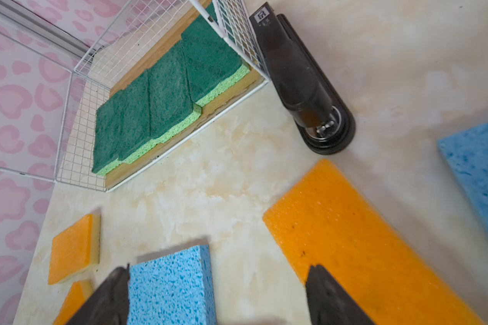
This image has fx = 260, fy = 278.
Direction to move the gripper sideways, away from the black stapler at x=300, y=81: left.
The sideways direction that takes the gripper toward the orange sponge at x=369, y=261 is right.
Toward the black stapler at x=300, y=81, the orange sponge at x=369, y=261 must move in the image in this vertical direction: up.
